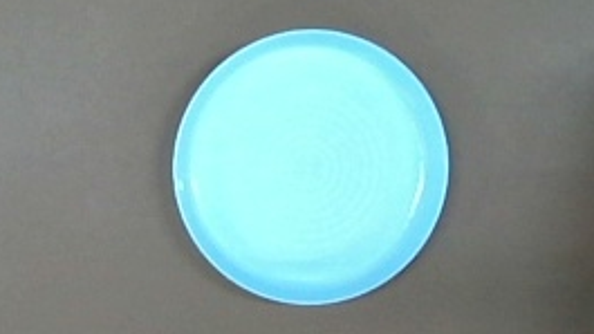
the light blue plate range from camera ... 60.1 cm
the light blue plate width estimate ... 18.7 cm
